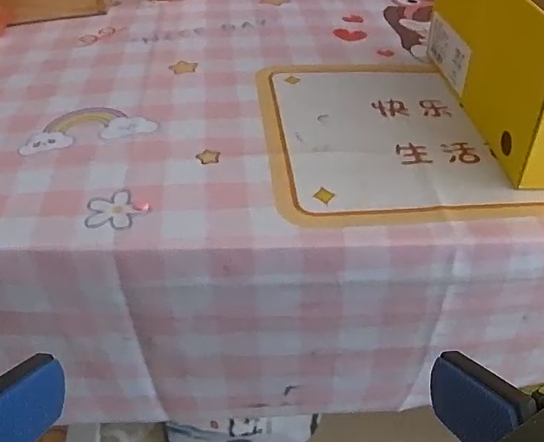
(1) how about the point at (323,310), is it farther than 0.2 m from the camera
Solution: yep
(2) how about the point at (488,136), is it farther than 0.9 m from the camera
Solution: nope
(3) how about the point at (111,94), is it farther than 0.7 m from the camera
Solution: nope
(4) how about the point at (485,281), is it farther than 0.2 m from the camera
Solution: yep
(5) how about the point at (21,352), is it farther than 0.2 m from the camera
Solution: yep
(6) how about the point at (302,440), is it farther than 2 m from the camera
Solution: nope
